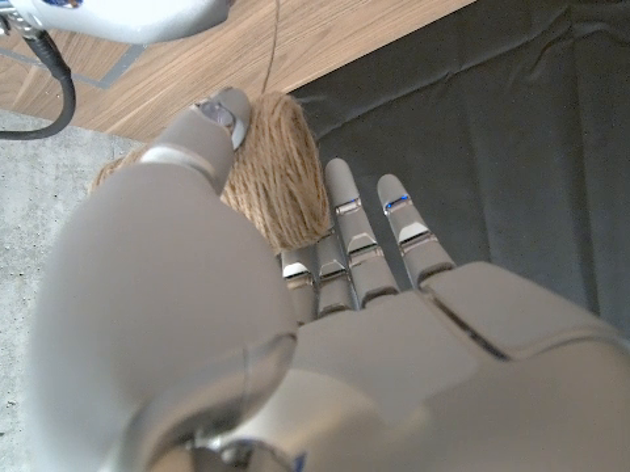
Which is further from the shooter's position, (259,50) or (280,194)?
(259,50)

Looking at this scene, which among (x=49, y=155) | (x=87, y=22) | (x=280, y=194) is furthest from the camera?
(x=49, y=155)

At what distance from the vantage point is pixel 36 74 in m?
0.453

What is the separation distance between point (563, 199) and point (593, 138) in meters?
0.062

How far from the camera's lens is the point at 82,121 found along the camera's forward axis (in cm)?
62.8

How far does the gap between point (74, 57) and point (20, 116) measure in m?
0.288

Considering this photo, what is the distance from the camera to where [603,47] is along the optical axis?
0.331 m

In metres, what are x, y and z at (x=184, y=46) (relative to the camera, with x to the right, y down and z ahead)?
(-0.195, -0.259, 0.427)

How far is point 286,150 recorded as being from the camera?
0.381 feet

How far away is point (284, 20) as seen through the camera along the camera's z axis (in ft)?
1.314

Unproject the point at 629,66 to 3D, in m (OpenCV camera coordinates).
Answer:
(0.311, -0.155, 0.320)

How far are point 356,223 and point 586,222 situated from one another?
13.32 inches

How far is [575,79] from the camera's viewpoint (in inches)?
13.46

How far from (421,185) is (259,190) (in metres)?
0.370

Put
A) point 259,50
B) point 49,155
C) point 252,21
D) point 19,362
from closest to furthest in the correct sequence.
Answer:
point 252,21, point 259,50, point 19,362, point 49,155

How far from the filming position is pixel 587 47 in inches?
13.32

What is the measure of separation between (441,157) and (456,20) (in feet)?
0.549

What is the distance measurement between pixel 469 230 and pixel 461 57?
0.211 meters

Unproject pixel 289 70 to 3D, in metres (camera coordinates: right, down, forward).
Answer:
(-0.046, -0.265, 0.512)

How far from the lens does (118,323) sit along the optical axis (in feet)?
0.138

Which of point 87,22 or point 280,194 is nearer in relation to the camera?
point 280,194

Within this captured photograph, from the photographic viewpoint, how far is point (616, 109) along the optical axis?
32.4 cm

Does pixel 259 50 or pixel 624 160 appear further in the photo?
pixel 259 50
